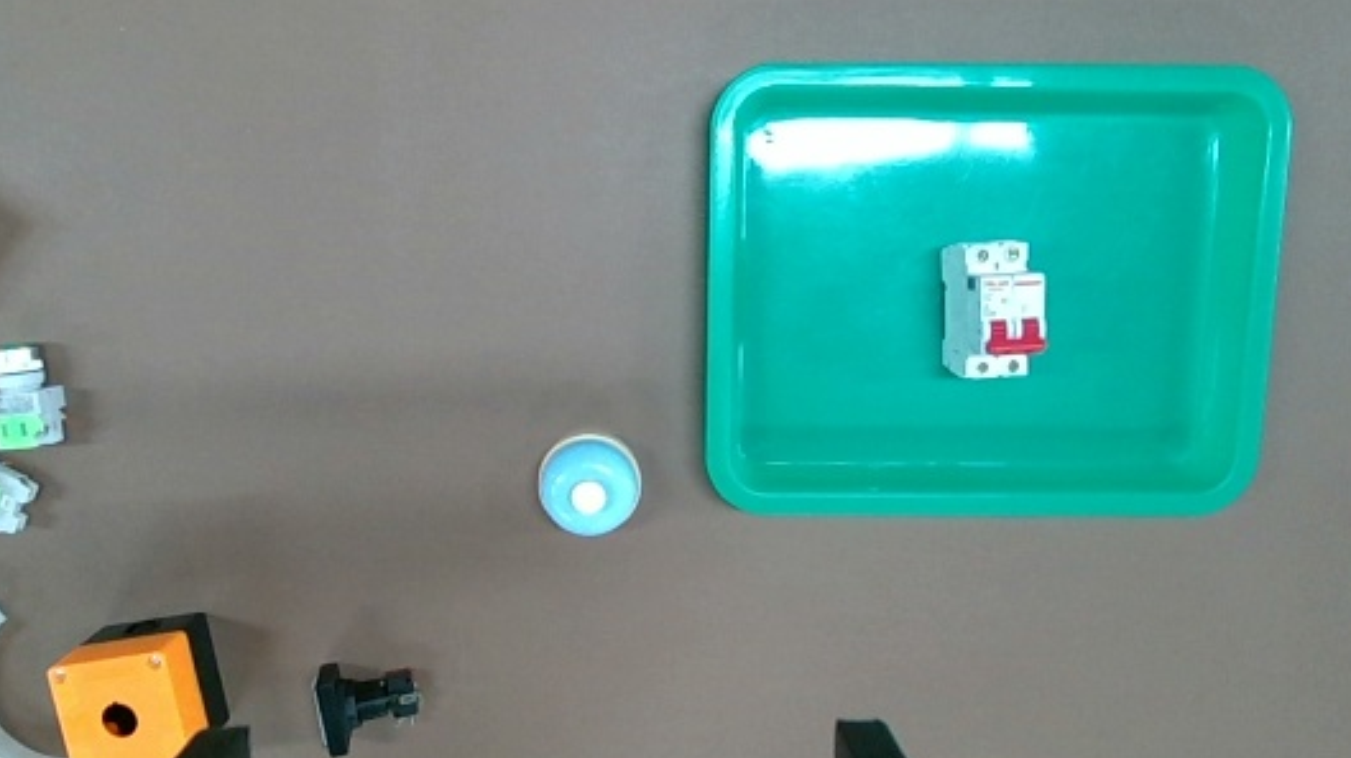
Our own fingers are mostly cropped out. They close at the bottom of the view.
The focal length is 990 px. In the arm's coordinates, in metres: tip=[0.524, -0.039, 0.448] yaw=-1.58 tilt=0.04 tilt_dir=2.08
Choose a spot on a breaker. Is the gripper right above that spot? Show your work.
Breaker: at (992, 289)
Where the gripper would land: (606, 380)
Offset right in the image ≈ 0.212 m
Offset up in the image ≈ 0.056 m
Image right, in the arm's axes = (cos(yaw), sin(yaw)) = (cos(-1.58), sin(-1.58)) = (-0.009, -1.000)
Image up, in the arm's axes = (-sin(yaw), cos(yaw)) = (1.000, -0.009)
Move = offset right * image right + offset up * image up = 0.212 * (-0.009, -1.000) + 0.056 * (1.000, -0.009) = (0.054, -0.213) m
Goal = tip + move = (0.524, -0.039) + (0.054, -0.213) = (0.578, -0.252) m
Distance to move = sqrt(0.054^2 + (-0.213)^2) = 0.220 m
Lined up (within 0.02 m)? 0.220 >= 0.02, so no
